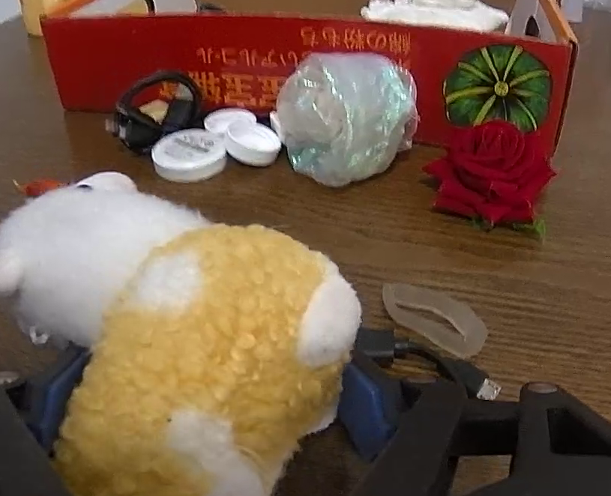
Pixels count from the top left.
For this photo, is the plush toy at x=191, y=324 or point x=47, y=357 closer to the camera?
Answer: The plush toy at x=191, y=324 sits closer.
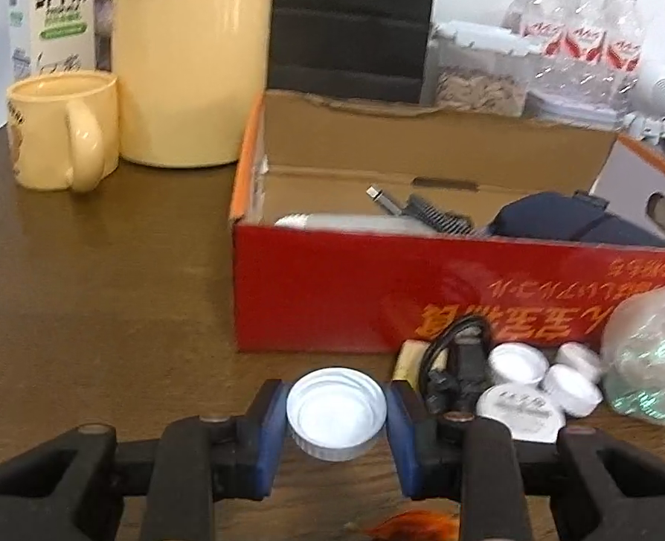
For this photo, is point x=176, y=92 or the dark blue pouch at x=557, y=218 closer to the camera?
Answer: The dark blue pouch at x=557, y=218 sits closer.
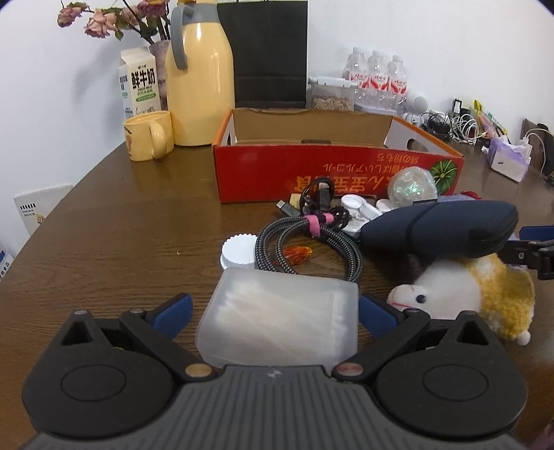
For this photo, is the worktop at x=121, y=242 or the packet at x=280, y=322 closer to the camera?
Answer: The packet sits closer.
